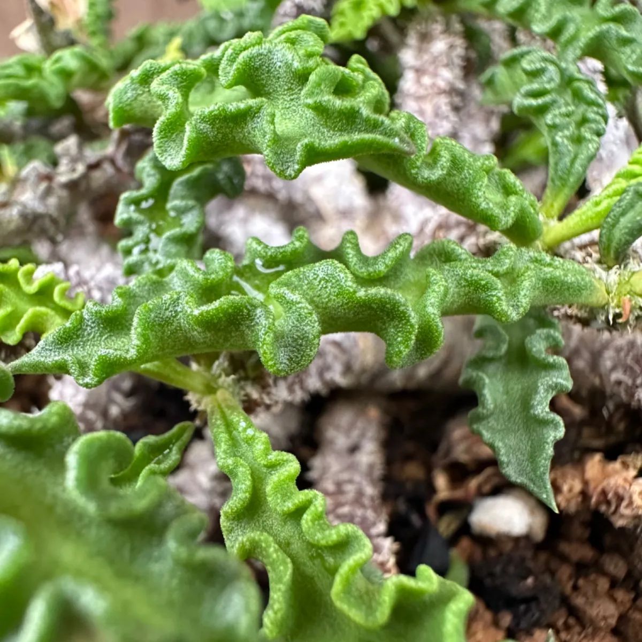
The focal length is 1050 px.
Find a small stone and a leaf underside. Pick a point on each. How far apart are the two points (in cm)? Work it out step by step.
Small stone: pixel (509, 516), depth ~ 7.6 cm
Leaf underside: pixel (519, 397), depth ~ 6.8 cm
Offset across the image ~ 0.9 cm
Depth offset = 7.6 - 6.8 = 0.8 cm
Total distance = sqrt(offset across the image**2 + depth offset**2) = sqrt(0.9**2 + 0.8**2) = 1.2 cm
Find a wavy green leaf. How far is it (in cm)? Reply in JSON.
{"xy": [302, 304], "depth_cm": 5.8}
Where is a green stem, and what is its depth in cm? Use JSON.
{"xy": [177, 376], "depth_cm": 7.1}
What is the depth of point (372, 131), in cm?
5.9
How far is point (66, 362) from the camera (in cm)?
5.9
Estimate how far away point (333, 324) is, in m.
0.06
